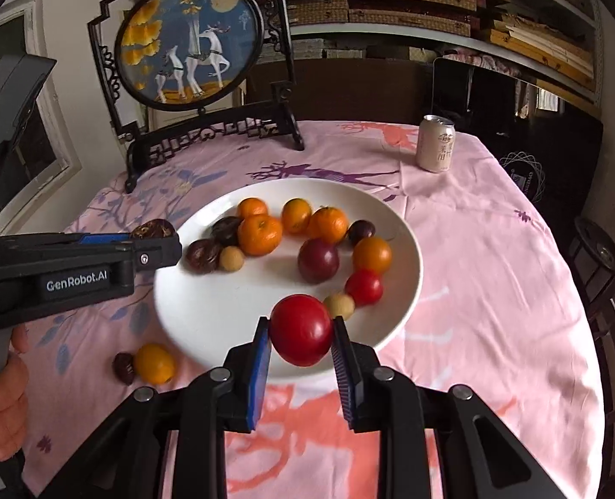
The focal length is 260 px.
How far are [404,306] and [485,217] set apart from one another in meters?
0.215

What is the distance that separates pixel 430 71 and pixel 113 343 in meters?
1.258

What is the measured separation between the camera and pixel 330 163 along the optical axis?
0.433 meters

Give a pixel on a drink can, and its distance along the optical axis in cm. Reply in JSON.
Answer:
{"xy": [437, 143], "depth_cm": 36.3}

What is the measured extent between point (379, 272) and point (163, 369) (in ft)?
0.666

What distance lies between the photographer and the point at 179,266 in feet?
0.830

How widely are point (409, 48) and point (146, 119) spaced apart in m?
1.457

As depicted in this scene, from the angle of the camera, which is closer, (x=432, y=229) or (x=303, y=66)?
(x=432, y=229)

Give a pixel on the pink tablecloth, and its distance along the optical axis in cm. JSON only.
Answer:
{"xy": [499, 279], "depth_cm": 22.7}

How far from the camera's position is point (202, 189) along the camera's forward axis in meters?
0.399

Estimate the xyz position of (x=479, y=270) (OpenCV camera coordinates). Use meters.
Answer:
(0.184, 0.021, 0.239)

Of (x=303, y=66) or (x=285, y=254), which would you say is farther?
(x=303, y=66)

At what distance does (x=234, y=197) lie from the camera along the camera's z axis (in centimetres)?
31.8

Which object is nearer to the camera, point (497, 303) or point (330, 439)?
point (330, 439)

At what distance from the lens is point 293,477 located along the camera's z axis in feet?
0.423

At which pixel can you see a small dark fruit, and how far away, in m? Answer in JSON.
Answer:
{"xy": [124, 367], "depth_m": 0.171}

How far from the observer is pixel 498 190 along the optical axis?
13.40 inches

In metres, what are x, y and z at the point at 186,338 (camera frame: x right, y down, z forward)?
(-0.097, 0.071, 0.187)

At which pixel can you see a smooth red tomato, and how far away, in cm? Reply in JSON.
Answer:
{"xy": [301, 329], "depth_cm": 10.7}

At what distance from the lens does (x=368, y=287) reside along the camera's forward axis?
20.6 centimetres

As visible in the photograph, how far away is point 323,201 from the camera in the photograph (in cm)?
32.0
